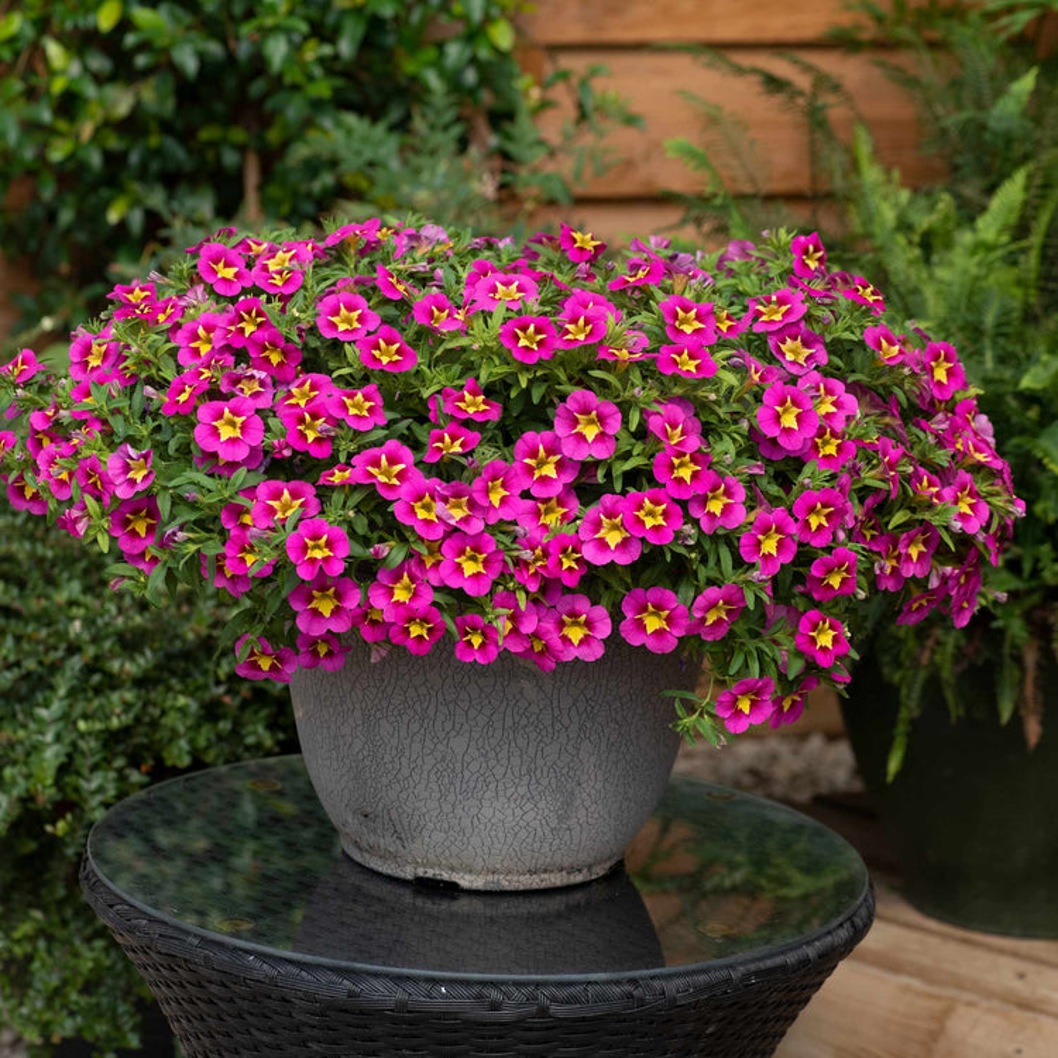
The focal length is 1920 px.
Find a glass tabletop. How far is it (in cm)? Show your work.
Location: (398, 926)
Edges: (93, 864), (855, 903)
Apparent span = √((855 - 93)² + (903 - 864)²) = 763 px
True span ≈ 50.5 cm
Depth = focal length · true span / apparent span = 1920 · 50.5 / 763 = 127.1 cm
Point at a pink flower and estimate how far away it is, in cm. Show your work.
Location: (653, 619)
Edges: (624, 598), (679, 638)
Apparent span = √((679 - 624)² + (638 - 598)²) = 68 px
True span ≈ 4.0 cm
Depth = focal length · true span / apparent span = 1920 · 4.0 / 68 = 112.9 cm
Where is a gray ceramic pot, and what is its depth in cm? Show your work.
Location: (488, 761)
Edges: (308, 763), (675, 755)
Apparent span = √((675 - 308)² + (763 - 755)²) = 367 px
True span ≈ 23.4 cm
Depth = focal length · true span / apparent span = 1920 · 23.4 / 367 = 122.4 cm
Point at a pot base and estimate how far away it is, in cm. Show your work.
Location: (477, 879)
Edges: (342, 848), (610, 871)
Apparent span = √((610 - 342)² + (871 - 848)²) = 269 px
True span ≈ 17.7 cm
Depth = focal length · true span / apparent span = 1920 · 17.7 / 269 = 126.3 cm
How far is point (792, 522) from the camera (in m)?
1.138
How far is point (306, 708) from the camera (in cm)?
127.4
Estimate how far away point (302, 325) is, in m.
1.177
